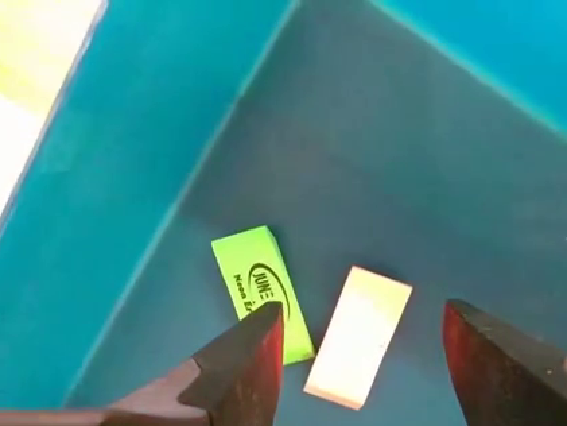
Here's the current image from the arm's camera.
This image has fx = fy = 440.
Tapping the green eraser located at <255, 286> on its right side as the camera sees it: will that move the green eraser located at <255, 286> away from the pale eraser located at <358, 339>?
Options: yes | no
yes
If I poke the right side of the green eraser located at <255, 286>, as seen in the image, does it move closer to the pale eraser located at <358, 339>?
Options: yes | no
no
